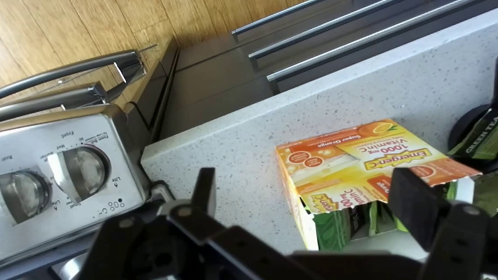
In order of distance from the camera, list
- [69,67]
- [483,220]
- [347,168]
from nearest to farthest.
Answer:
[483,220], [347,168], [69,67]

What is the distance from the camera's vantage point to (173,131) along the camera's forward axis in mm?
458

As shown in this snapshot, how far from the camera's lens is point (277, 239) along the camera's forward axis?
0.443m

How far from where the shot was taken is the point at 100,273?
0.277ft

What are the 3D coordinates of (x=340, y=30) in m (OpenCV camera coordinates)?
(0.155, -0.185, 0.556)

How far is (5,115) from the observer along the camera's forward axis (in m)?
0.433

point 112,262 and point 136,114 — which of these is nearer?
point 112,262

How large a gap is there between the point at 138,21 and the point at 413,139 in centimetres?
109.4

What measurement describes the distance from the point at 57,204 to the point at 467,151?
470mm

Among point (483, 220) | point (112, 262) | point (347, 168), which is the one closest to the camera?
point (112, 262)

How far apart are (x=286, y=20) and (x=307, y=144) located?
545mm

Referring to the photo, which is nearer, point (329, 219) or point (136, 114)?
point (329, 219)

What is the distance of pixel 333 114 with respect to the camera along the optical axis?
37.9cm

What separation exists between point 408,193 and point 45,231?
36.5 cm

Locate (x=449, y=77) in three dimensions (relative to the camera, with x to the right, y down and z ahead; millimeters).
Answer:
(230, -72, 380)

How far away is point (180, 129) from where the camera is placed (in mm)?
453

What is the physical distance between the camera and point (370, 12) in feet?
1.912

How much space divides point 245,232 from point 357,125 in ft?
1.061

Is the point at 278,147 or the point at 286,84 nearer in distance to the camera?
the point at 278,147

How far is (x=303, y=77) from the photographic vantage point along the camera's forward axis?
1.394 ft

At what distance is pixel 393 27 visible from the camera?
431mm

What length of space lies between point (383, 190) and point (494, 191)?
235mm

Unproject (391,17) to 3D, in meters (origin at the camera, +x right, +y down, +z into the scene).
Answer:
(0.229, -0.197, 0.529)
